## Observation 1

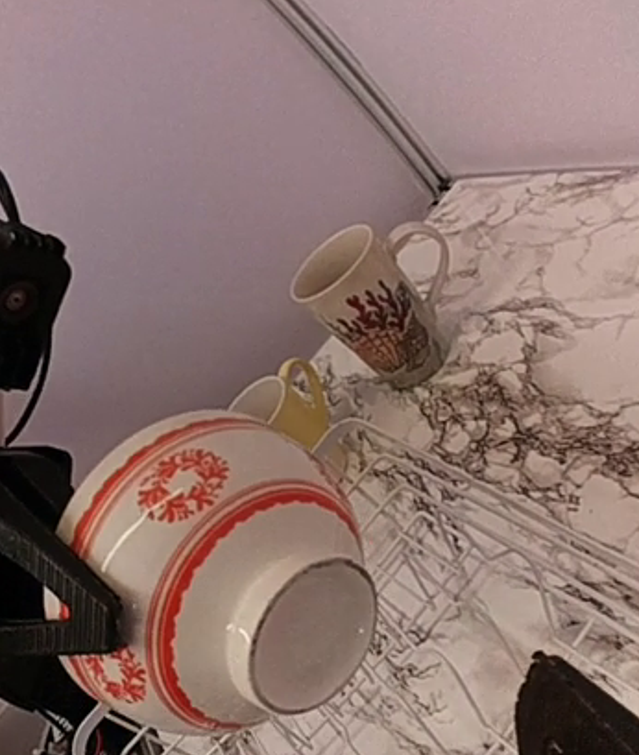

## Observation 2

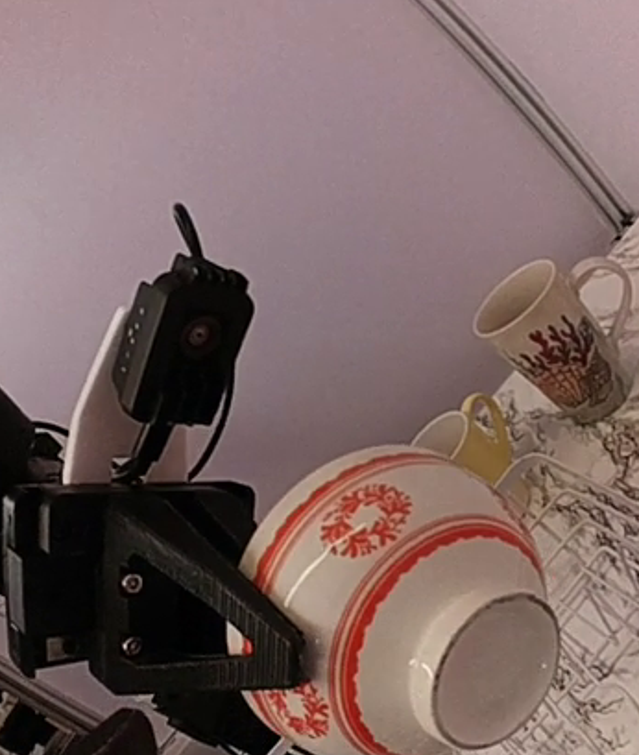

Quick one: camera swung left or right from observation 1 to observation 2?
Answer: left
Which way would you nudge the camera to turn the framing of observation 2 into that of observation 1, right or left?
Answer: right
